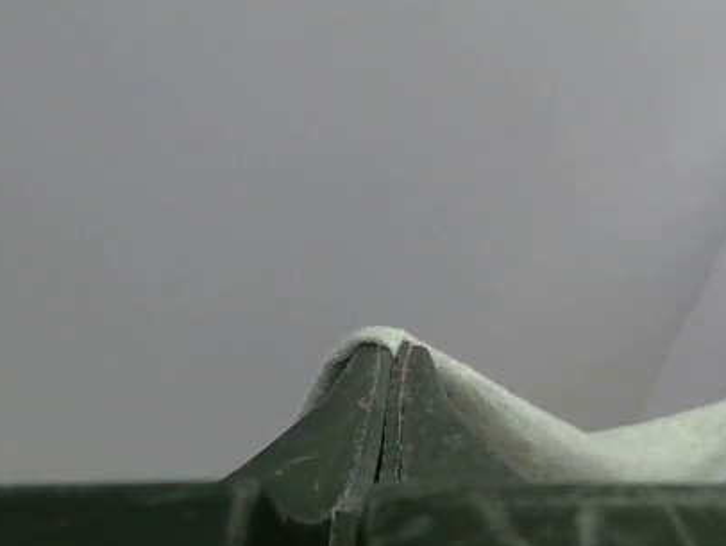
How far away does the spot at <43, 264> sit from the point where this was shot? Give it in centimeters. That's 31.6 centimeters.
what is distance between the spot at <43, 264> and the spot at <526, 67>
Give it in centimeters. approx 30.7 centimeters
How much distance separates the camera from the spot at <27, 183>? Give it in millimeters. It's about 296 millimeters away.
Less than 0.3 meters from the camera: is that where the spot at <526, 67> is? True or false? false
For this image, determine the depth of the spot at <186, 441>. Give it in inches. It's 16.4 inches away.
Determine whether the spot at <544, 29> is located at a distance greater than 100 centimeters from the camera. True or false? false
